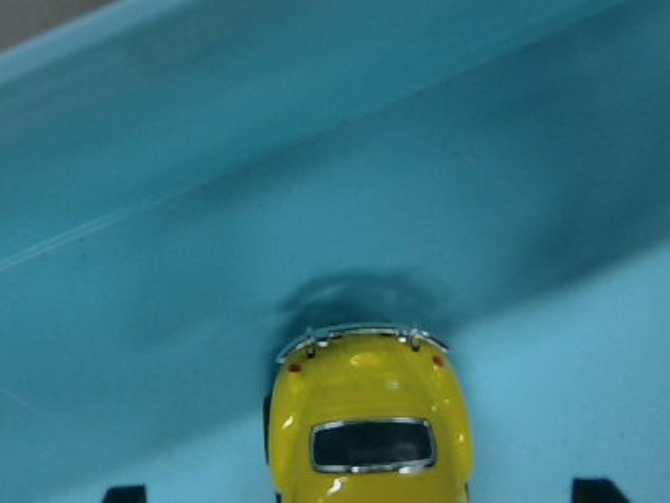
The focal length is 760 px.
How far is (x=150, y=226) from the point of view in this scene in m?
0.192

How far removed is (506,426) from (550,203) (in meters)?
0.058

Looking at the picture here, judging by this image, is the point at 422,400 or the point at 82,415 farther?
the point at 82,415

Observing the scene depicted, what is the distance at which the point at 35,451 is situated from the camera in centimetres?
19.4

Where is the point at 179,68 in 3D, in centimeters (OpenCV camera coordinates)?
(-2.4, -2.8, 11.5)

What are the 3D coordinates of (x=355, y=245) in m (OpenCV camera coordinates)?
(0.005, -0.001, 0.193)

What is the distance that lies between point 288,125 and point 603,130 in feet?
0.264

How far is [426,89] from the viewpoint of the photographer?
0.193m

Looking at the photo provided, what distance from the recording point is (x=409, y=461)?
0.164m

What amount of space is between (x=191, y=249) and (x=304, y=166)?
1.40 inches

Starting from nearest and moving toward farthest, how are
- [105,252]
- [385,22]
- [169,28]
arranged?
1. [169,28]
2. [385,22]
3. [105,252]

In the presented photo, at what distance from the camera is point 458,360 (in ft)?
0.644

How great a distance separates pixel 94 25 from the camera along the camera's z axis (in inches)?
3.72

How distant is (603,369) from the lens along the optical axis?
0.646ft

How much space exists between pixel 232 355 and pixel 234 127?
6.4 centimetres

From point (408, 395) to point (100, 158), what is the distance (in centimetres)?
8.3

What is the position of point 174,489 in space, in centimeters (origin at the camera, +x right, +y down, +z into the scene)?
(-4.1, 6.1, 19.6)

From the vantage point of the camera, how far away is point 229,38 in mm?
111

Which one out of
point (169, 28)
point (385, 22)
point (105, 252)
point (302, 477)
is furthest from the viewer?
point (105, 252)

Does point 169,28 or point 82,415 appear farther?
point 82,415

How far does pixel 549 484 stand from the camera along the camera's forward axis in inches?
7.76

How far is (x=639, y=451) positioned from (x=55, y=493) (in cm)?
14.9
